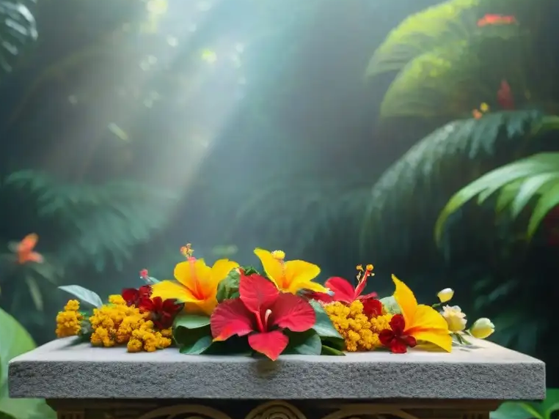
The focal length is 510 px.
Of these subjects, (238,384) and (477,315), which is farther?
(477,315)

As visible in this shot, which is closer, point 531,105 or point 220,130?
point 531,105

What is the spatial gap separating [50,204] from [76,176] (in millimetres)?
215

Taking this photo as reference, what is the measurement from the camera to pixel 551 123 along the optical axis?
47.0 inches

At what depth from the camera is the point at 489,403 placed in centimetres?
61

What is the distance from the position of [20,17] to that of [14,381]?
5.02 feet

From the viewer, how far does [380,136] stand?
6.92 ft

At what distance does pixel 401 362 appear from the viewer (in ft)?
1.89

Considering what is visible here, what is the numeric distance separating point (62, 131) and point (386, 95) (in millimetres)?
1349

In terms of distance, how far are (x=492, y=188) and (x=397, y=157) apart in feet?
3.25

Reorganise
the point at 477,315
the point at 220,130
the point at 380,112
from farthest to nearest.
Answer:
the point at 220,130, the point at 380,112, the point at 477,315

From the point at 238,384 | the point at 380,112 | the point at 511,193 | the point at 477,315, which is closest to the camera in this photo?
the point at 238,384

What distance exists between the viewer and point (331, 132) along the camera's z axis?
2217mm

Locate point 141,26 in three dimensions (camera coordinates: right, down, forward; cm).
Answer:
(-62, -82, 232)

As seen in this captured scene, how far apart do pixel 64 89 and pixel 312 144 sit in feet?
3.53

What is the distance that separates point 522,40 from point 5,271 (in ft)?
6.13

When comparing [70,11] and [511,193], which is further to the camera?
[70,11]

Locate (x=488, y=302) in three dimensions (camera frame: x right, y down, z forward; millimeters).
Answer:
(564, 251, 1380)

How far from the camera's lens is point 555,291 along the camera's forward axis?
1.29 metres

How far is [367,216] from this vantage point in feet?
5.49

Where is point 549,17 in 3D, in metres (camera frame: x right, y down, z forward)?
(0.79, -0.56, 1.54)

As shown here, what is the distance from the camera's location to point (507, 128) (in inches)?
54.6

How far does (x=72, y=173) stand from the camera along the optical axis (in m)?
2.18
